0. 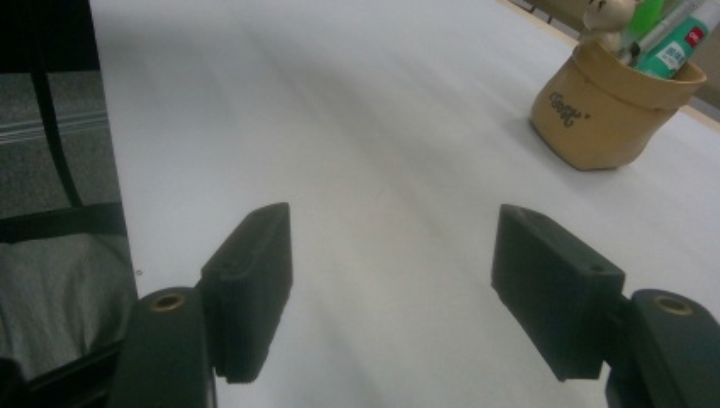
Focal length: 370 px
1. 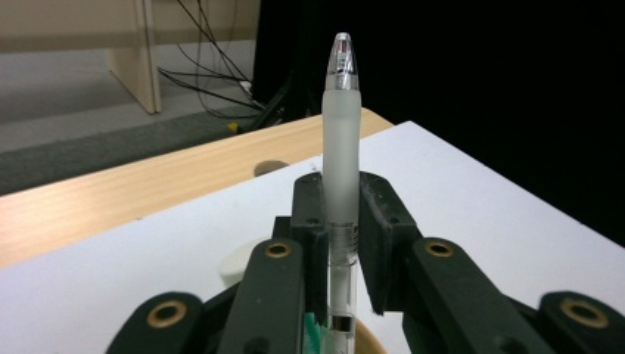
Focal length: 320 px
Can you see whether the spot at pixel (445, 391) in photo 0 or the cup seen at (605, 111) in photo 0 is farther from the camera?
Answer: The cup seen at (605, 111) in photo 0.
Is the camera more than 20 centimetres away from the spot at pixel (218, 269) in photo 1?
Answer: Yes.
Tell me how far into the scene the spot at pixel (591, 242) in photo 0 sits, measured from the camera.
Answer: Around 22.6 centimetres.
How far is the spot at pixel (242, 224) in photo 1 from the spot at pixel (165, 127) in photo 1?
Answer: Around 143.8 centimetres.
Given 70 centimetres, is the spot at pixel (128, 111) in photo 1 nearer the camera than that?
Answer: No.
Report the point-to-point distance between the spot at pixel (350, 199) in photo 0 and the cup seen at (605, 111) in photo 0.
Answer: Around 18.0 centimetres.
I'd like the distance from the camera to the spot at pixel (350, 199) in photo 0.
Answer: Around 21.6 centimetres.
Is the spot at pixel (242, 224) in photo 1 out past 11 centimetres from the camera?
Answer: Yes.
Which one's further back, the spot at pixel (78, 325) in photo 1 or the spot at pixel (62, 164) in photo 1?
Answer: The spot at pixel (62, 164) in photo 1.
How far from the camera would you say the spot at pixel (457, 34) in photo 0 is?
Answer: Around 41.6 centimetres.
